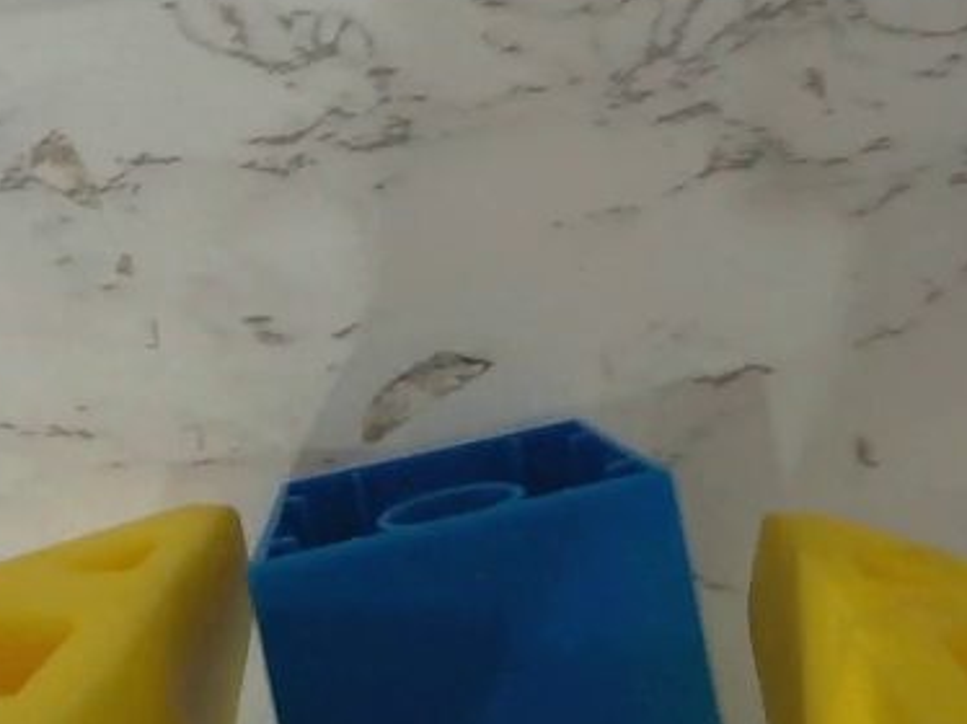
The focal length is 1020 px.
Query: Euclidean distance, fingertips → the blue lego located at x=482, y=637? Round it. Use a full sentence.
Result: The gap between the jaw tips and the blue lego located at x=482, y=637 is about 2 cm.
